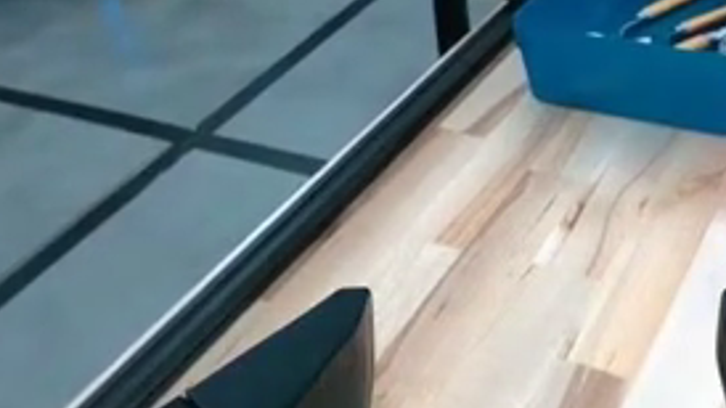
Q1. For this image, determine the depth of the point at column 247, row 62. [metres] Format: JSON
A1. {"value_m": 2.6}

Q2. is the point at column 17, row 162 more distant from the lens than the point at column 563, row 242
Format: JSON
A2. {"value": true}

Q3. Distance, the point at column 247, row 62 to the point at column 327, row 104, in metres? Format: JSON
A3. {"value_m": 0.4}

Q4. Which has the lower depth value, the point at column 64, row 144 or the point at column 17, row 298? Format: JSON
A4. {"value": "point at column 17, row 298"}

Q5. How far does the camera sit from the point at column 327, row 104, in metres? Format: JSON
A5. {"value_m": 2.3}

